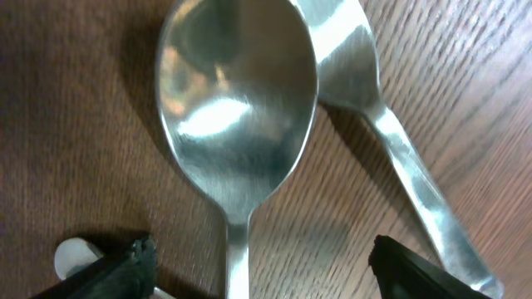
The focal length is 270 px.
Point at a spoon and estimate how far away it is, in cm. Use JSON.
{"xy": [237, 77], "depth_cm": 7.5}
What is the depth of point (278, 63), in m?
0.07
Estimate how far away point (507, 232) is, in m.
0.11
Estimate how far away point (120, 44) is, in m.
0.07
